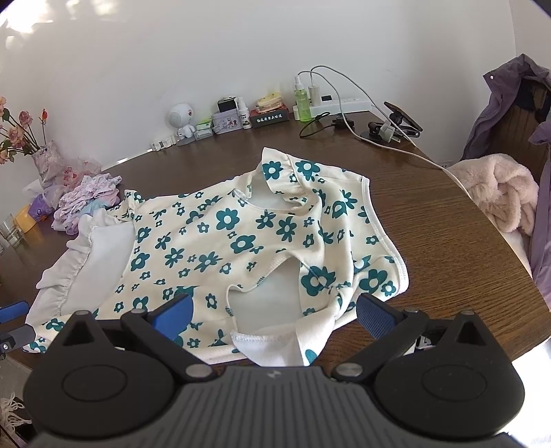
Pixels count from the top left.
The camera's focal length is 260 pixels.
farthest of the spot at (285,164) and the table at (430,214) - the spot at (285,164)
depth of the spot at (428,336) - 7 cm
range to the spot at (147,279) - 27 cm
